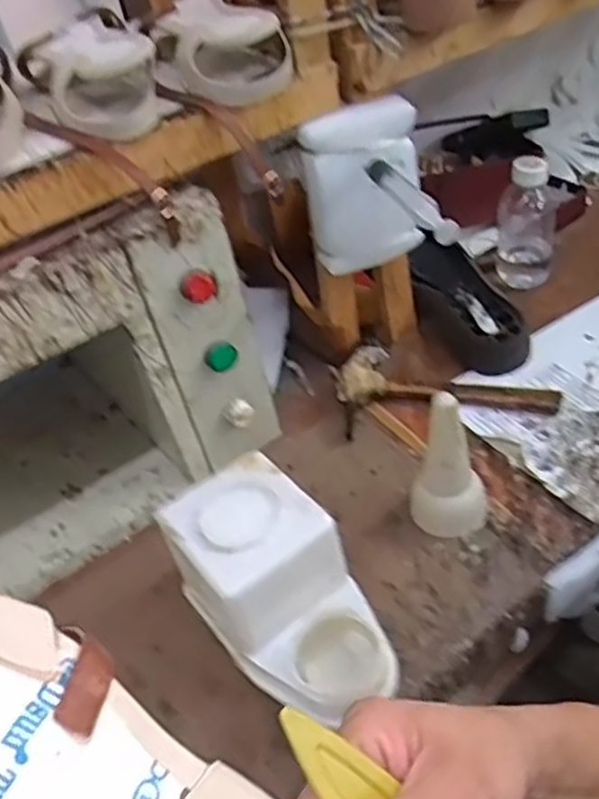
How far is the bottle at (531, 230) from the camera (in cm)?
86.5
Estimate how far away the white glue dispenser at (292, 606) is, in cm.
54.3
